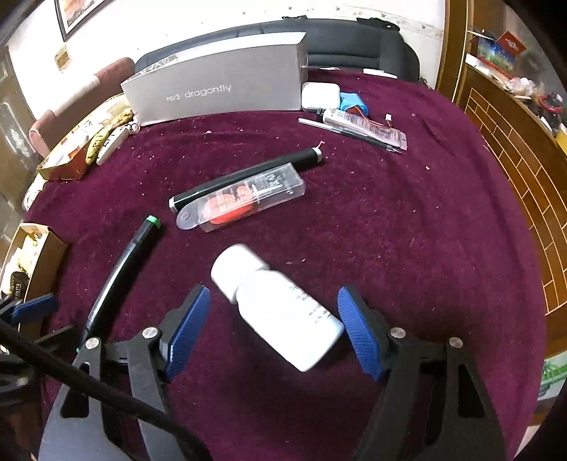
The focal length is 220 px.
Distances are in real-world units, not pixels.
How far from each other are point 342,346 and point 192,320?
0.09 metres

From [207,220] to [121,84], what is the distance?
0.31 meters

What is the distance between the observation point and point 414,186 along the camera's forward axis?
0.568ft

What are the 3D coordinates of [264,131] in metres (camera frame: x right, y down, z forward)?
(-0.009, -0.120, 0.238)

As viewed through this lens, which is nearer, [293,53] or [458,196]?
[458,196]

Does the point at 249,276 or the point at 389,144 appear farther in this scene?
the point at 389,144

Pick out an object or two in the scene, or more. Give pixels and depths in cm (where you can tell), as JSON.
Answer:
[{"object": "dark sofa", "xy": [354, 43]}, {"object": "grey box", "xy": [220, 89], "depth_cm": 23.9}, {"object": "white bottle", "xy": [280, 309], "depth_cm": 10.0}]

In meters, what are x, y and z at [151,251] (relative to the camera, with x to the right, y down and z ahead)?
(-0.104, 0.015, 0.167)

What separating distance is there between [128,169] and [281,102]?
0.733ft

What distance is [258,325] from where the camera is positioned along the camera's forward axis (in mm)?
102

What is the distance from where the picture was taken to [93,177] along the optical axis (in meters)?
0.26

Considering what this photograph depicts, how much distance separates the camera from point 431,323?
11.1 centimetres

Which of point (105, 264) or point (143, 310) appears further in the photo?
point (105, 264)

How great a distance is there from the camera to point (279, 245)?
0.16 meters

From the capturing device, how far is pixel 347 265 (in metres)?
0.14

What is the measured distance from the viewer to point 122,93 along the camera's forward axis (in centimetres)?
38.5

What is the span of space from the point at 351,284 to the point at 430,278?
0.210 feet

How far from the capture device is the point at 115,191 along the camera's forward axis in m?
0.22
